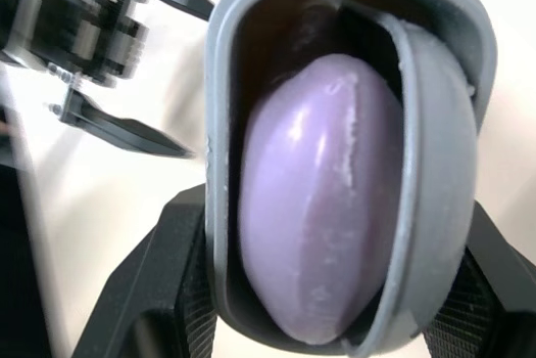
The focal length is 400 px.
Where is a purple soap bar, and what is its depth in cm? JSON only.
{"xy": [321, 186], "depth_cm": 5.3}
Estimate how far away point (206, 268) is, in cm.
6.6
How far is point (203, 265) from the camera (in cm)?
6.5
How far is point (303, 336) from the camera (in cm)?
6.2
